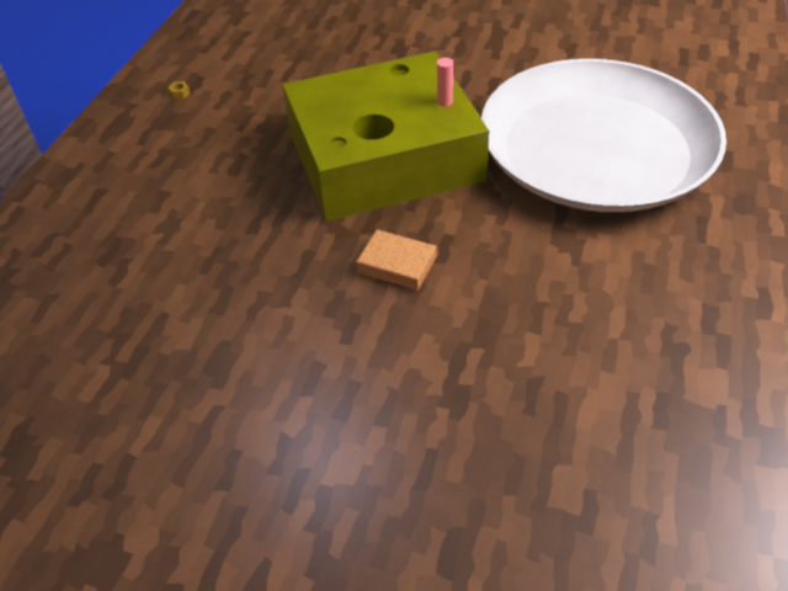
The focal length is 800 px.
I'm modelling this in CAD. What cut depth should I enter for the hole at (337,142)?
0.4 centimetres
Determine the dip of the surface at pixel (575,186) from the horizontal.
0 deg
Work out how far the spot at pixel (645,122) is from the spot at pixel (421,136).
25.6 centimetres
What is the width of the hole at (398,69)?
2.1 centimetres
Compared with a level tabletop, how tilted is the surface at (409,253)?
0 deg
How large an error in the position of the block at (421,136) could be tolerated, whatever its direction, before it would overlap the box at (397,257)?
4.2 centimetres
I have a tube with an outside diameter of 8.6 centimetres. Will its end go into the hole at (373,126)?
nope
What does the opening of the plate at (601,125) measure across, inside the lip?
22.7 centimetres
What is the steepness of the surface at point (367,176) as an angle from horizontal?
90 deg
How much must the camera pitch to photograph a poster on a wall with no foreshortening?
48 deg
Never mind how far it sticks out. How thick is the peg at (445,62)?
1.5 centimetres
